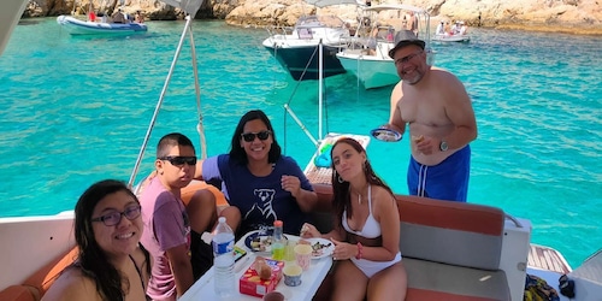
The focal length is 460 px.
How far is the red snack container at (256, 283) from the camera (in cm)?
199.7
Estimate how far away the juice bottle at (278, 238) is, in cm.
235.5
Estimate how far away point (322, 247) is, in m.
2.363
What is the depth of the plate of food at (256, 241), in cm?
242.2
